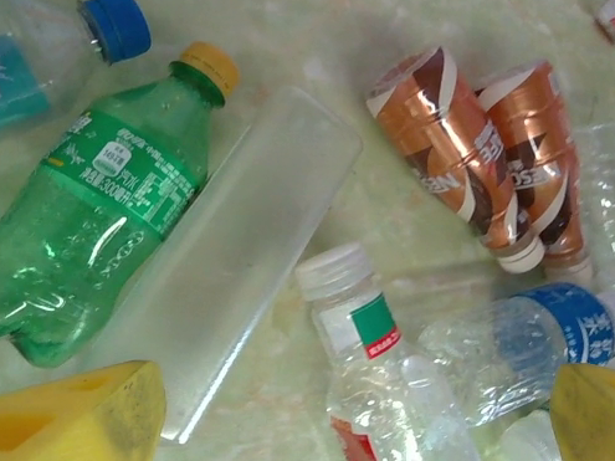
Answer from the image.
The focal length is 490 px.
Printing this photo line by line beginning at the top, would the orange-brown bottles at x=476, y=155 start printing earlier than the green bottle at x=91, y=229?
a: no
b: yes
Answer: b
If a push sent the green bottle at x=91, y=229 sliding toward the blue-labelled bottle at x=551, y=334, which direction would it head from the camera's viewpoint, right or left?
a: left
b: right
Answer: b
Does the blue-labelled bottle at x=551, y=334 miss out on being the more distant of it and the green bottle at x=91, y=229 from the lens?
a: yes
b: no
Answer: b
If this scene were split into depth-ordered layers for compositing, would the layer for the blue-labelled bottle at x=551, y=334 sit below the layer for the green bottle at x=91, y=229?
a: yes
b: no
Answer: a
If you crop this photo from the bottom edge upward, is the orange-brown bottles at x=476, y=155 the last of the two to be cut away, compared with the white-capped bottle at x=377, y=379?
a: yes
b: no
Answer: a
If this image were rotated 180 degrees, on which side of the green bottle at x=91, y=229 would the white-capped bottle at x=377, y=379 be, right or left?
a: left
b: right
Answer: a
